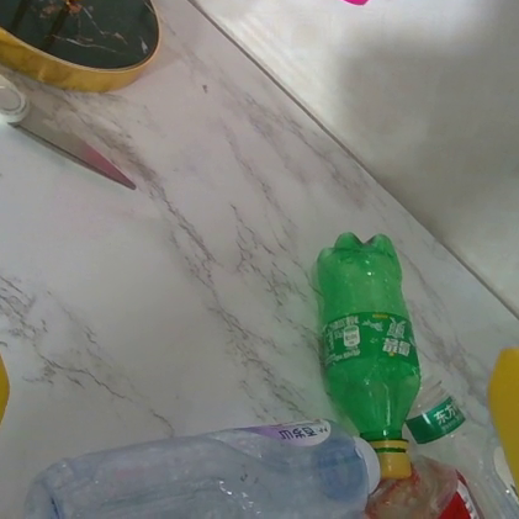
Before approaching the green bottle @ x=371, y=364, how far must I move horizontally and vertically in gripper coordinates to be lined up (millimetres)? You'd move 76 millimetres right and 151 millimetres down.
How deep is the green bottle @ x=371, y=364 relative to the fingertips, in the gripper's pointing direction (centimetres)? The green bottle @ x=371, y=364 is 14.9 centimetres ahead.
